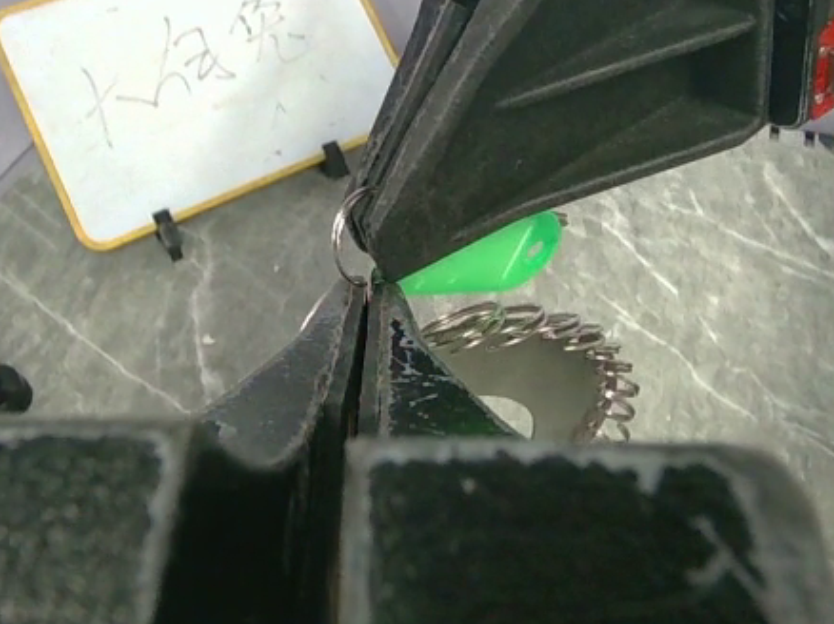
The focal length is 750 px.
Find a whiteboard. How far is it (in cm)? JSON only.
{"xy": [179, 82], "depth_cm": 61.1}
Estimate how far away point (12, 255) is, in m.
0.608
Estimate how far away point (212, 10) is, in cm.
62.9
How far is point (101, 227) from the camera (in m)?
0.574
